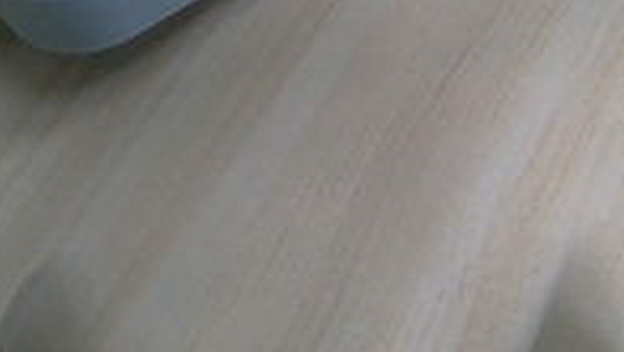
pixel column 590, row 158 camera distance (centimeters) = 12.1
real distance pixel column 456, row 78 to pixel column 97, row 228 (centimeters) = 6.8
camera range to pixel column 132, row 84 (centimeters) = 12.2
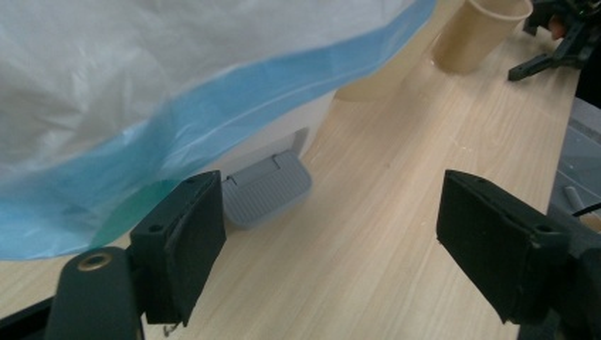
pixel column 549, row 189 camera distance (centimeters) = 31.0
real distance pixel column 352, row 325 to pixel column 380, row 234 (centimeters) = 7.4
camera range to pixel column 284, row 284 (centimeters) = 22.1
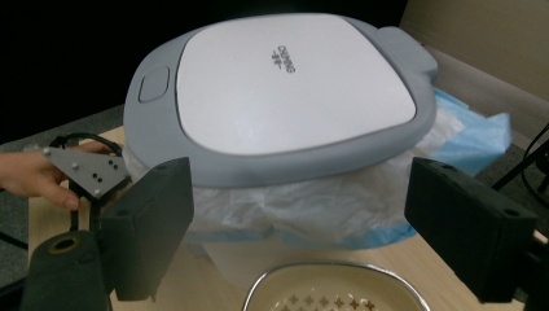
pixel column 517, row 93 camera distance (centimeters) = 146.5
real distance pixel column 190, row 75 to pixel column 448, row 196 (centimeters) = 17.4
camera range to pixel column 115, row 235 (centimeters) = 6.3
